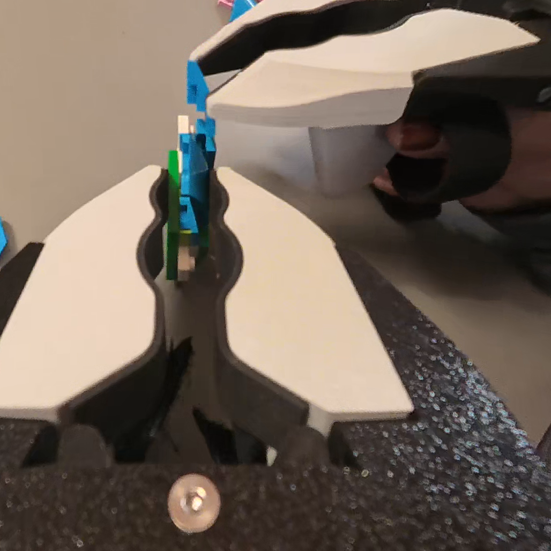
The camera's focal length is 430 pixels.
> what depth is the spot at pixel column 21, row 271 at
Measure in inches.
It's about 3.1 in away.
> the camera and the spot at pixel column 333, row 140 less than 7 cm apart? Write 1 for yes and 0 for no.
0
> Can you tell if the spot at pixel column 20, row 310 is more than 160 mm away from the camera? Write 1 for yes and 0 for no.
0
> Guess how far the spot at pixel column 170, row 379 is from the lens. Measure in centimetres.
About 15.0 cm from the camera.
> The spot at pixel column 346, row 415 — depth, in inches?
Maybe 2.8 in.
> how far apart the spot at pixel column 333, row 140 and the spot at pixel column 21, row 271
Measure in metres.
~0.102 m
